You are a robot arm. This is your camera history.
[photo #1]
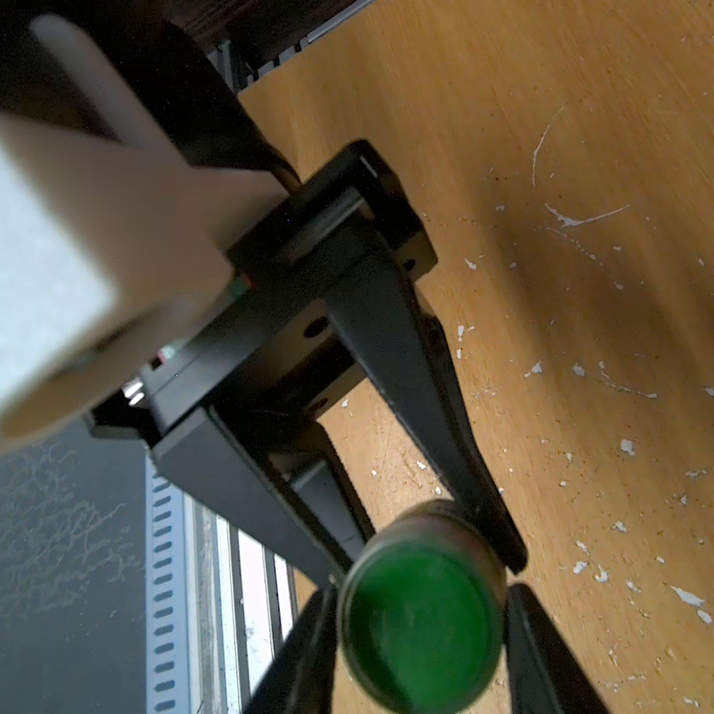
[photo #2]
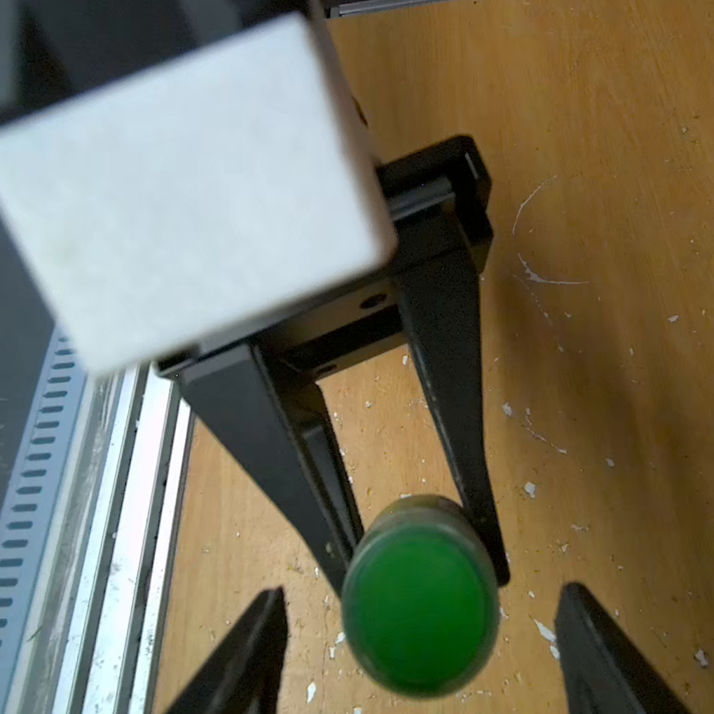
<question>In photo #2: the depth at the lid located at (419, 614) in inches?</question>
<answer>3.6 inches</answer>
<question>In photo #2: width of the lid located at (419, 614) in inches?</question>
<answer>1.2 inches</answer>
